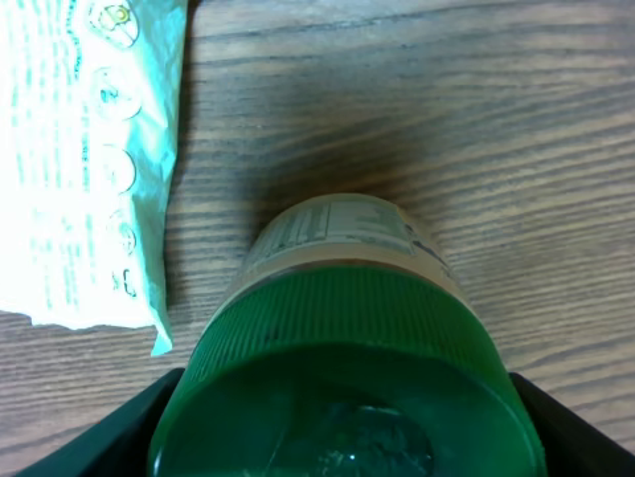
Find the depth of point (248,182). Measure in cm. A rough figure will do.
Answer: About 14 cm
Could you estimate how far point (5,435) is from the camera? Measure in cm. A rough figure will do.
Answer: About 18 cm
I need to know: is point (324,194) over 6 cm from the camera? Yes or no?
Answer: Yes
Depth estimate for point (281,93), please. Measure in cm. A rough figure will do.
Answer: About 13 cm
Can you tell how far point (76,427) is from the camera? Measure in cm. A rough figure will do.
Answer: About 17 cm
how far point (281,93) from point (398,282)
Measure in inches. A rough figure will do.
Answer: About 3 in
